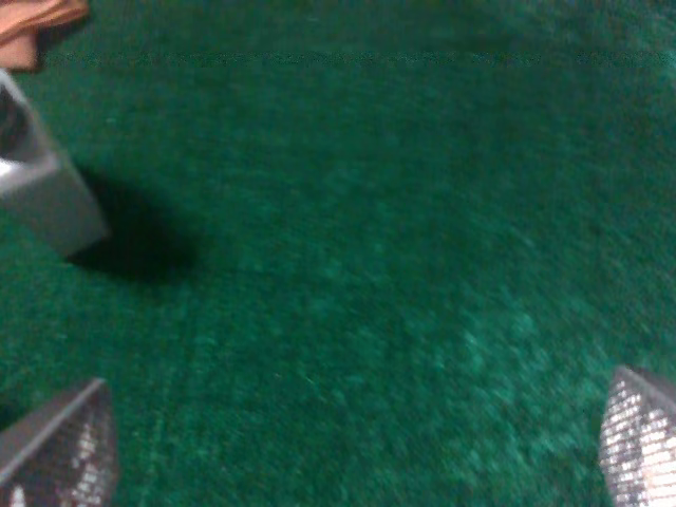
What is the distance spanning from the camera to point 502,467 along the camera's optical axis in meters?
0.37

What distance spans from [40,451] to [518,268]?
1.181 feet

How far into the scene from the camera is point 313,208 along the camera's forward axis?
41.5 centimetres

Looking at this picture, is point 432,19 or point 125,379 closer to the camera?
point 125,379

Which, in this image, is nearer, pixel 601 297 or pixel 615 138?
pixel 601 297

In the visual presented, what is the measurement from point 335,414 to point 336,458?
24 millimetres

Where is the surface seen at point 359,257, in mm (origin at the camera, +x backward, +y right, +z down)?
(-406, 12, 2)

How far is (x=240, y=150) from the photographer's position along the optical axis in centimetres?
42.6

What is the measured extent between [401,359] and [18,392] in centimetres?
21.9

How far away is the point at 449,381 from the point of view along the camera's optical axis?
0.38 metres

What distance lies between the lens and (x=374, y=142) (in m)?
0.43

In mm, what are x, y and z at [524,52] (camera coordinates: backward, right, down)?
(-469, 133, -146)

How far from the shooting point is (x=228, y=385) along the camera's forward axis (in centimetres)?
37.4

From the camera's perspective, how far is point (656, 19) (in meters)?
0.49

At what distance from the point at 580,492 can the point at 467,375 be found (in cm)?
8.8

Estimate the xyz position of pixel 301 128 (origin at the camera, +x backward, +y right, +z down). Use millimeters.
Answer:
(-435, -26, -85)

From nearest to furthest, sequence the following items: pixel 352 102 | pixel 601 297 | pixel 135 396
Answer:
pixel 135 396, pixel 601 297, pixel 352 102

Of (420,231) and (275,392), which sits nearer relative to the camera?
(275,392)

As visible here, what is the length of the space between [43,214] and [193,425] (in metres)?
0.14

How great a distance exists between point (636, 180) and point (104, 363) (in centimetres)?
36.1

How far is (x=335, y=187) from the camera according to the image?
0.42 metres

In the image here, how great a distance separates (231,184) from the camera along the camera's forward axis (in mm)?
417

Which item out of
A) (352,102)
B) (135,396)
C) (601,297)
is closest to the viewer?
(135,396)
